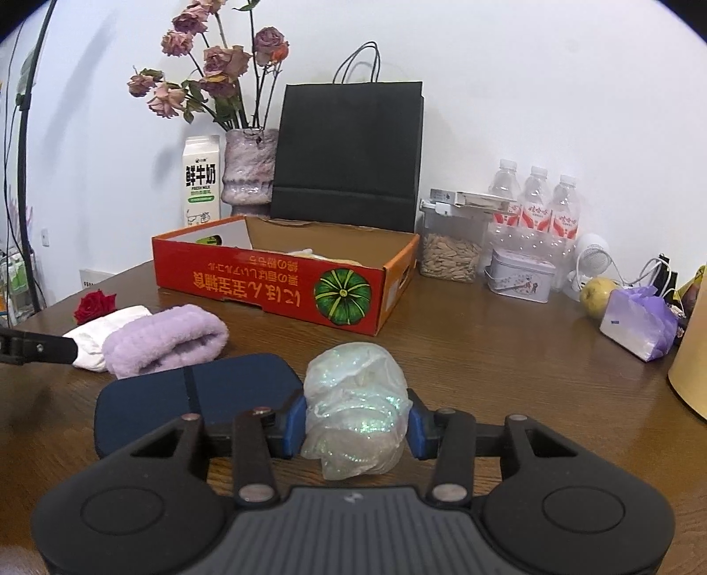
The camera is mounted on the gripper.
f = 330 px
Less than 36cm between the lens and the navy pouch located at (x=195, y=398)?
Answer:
yes
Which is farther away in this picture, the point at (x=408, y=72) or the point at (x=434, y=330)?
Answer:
the point at (x=408, y=72)
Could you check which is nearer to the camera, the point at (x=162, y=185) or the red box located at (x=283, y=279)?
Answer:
the red box located at (x=283, y=279)
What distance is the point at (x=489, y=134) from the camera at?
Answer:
51.3cm
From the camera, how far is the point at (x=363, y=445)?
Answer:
11.1cm
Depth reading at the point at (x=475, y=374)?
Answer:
27.7cm
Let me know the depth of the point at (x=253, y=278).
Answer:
34.4cm
